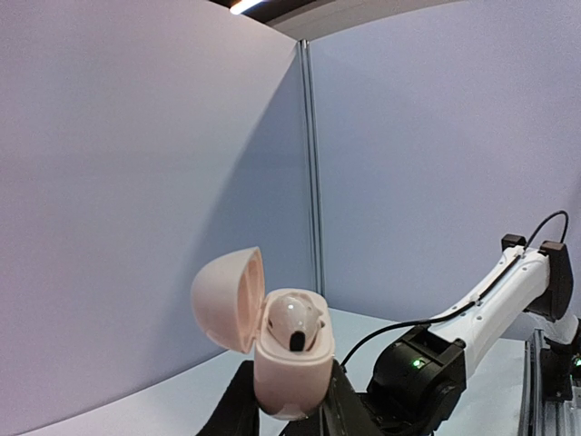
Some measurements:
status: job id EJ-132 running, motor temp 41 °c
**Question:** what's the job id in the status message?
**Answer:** the job id is EJ-132.

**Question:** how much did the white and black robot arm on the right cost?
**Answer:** i can't tell the arm's price from a photo.

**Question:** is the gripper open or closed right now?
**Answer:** closed around an object

**Question:** Who's closer to the camera, the open charging case at pixel x=290, y=364 or the spot at x=233, y=189? Answer in a sentence.
**Answer:** Of the open charging case at pixel x=290, y=364 and the spot at x=233, y=189, nearest the camera position is the open charging case at pixel x=290, y=364.

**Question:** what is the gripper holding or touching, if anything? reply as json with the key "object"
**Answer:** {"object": "open light pink earbud case"}

